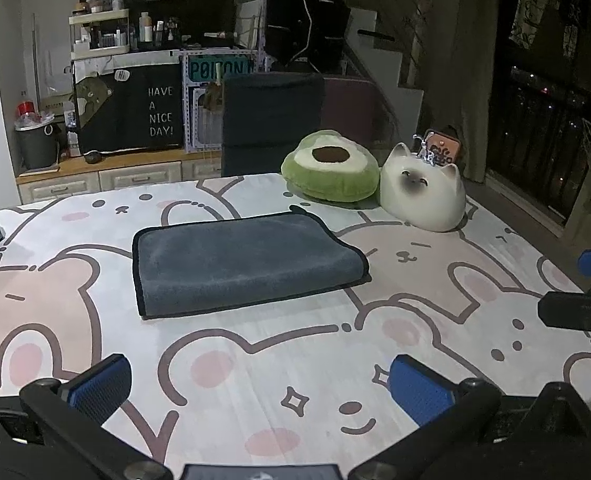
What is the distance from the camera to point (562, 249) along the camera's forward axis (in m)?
2.24

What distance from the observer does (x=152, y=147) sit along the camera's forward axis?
2166 mm

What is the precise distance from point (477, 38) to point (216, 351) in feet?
10.56

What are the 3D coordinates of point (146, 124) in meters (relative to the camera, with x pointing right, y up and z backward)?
(-0.838, 0.678, -2.077)

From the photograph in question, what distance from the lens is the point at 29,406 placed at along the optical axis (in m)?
0.07

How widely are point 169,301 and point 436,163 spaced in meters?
0.52

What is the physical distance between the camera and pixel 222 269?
1.644 feet

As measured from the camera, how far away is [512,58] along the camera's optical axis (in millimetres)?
2560

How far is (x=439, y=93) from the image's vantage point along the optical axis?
9.686ft

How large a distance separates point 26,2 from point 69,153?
1.06 metres

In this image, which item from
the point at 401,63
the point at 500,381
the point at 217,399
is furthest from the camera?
the point at 401,63

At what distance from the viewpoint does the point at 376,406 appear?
36.8 cm

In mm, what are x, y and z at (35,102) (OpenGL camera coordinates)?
(-1578, 889, -1938)

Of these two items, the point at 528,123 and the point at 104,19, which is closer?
the point at 104,19

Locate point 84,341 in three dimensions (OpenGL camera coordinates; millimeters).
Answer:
(-237, -113, -387)

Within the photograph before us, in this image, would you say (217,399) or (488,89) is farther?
(488,89)

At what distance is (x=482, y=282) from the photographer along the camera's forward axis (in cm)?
56.5

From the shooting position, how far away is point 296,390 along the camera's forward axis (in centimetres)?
37.5

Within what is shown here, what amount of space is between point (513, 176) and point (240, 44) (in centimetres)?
230.7

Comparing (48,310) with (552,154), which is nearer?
(48,310)

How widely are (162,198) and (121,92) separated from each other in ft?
5.32

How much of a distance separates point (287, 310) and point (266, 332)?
4.5cm

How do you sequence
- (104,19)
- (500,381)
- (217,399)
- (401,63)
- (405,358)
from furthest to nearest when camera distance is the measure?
(401,63), (104,19), (500,381), (217,399), (405,358)
